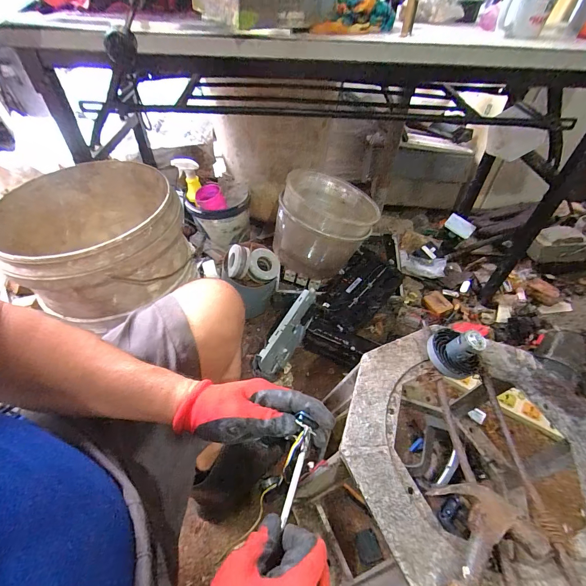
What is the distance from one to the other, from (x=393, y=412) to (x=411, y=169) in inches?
46.46

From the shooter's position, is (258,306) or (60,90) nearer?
(60,90)

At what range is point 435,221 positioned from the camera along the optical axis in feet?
4.53

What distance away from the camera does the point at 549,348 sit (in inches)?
32.88

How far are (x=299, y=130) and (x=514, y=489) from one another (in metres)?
1.10

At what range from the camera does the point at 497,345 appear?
56.5 centimetres

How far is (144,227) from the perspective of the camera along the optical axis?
489 mm

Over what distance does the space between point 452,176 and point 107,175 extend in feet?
4.19

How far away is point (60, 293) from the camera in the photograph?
48.4 cm

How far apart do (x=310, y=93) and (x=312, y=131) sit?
0.22 meters

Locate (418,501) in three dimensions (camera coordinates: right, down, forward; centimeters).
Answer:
(16.3, 27.0, 40.4)

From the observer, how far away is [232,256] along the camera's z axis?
2.852 feet

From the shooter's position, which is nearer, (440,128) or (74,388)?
(74,388)

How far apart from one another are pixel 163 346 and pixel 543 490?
2.974ft

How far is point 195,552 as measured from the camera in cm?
65.2

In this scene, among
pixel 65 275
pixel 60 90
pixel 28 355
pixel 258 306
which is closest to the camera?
pixel 28 355

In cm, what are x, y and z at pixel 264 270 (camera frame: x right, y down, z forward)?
(-8.4, -6.5, 91.0)

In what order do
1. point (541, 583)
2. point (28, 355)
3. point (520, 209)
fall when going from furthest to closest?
point (520, 209) → point (541, 583) → point (28, 355)

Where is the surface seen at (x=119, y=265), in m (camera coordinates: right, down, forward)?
(-0.266, -0.042, 0.476)

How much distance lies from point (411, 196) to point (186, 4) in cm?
112.0

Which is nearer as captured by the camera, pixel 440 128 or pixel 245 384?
pixel 245 384

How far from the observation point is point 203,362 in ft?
1.50

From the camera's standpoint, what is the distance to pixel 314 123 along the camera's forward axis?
996 mm
